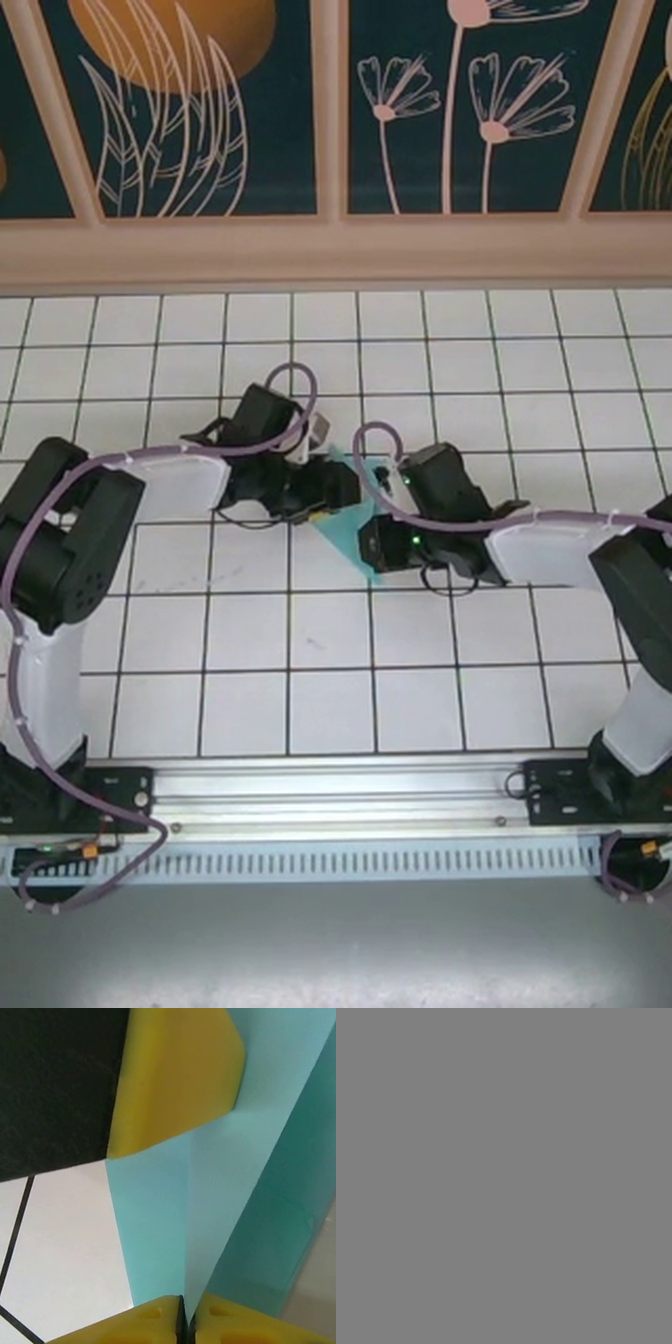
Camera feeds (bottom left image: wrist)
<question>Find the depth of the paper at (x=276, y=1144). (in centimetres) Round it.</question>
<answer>10</answer>
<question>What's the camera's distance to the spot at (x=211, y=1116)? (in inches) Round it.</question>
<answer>3</answer>
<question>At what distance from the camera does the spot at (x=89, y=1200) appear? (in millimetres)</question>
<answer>137</answer>
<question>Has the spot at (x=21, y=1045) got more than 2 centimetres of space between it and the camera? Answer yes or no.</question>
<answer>yes</answer>
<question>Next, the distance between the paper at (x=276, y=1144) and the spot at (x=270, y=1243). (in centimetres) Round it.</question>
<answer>3</answer>
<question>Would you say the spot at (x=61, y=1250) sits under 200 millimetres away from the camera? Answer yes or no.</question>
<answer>yes</answer>
